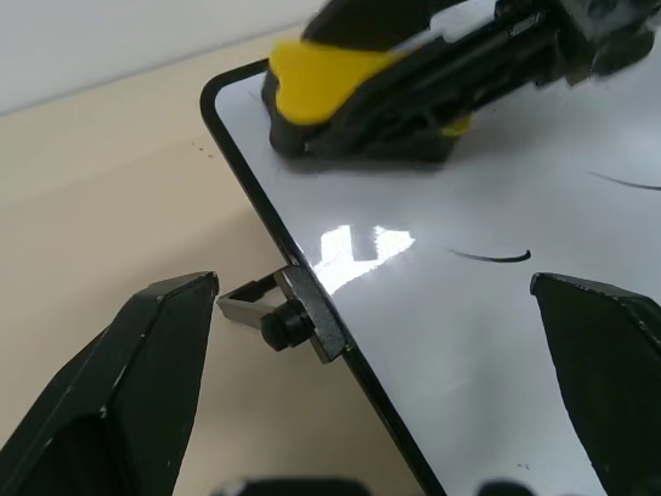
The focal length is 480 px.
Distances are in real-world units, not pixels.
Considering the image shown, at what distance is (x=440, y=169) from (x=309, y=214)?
5.6 cm

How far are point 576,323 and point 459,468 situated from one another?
8.3cm

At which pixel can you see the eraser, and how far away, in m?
[321,75], 0.153 m

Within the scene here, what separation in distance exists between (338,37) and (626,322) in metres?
0.127

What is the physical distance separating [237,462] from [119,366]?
0.161 m

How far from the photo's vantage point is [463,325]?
0.167 metres

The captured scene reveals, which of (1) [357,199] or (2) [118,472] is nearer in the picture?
(2) [118,472]

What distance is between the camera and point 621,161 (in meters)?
0.210

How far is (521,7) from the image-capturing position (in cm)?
13.0

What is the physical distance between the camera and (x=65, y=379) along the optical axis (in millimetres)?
65

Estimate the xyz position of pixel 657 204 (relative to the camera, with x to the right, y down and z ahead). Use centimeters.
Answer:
(14.5, -1.9, 20.7)

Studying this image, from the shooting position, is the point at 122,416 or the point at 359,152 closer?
the point at 122,416

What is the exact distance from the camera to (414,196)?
0.589ft

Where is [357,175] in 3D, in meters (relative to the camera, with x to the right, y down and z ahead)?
(0.010, -0.027, 0.177)

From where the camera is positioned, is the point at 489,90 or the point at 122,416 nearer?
the point at 122,416

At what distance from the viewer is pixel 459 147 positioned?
191 millimetres

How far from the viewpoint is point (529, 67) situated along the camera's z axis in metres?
0.131

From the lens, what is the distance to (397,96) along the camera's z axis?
135mm
